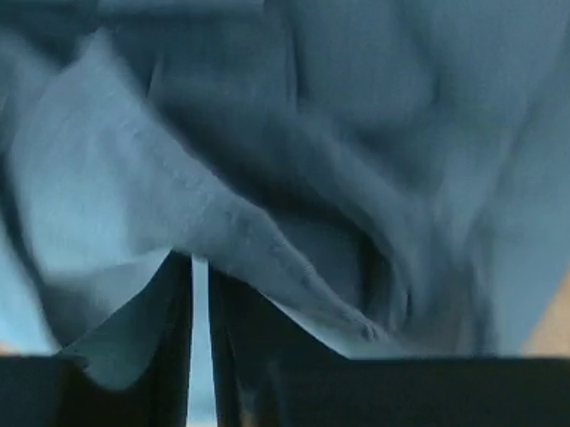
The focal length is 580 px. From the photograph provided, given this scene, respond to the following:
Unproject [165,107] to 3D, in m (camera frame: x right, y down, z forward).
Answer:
(-0.037, -0.033, 0.174)

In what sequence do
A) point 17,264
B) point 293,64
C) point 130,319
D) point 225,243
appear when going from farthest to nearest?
point 17,264
point 293,64
point 225,243
point 130,319

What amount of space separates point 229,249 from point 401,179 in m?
0.057

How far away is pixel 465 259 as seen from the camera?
176 millimetres

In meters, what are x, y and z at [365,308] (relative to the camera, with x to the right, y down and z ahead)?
(0.024, 0.029, 0.182)

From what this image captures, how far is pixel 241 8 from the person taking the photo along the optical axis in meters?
0.163

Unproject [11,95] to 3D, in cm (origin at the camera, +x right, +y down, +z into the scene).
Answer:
(-9.8, -4.2, 19.4)

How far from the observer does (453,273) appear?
0.179 meters

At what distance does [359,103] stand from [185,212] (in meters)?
0.058

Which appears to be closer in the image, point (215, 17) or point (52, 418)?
point (52, 418)

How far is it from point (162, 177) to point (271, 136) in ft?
0.115

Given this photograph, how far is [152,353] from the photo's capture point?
77 mm

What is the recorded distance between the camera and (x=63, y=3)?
190 millimetres

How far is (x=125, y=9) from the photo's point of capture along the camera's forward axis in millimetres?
178

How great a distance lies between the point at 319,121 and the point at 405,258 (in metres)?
0.047

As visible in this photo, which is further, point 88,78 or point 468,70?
point 88,78

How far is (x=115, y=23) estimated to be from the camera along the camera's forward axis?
18.3cm

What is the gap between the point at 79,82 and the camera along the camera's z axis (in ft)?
0.576

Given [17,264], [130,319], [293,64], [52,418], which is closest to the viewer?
[52,418]

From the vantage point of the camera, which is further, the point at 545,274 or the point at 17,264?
the point at 17,264

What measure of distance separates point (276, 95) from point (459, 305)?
0.278 ft

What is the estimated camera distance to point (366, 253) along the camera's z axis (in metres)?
0.179
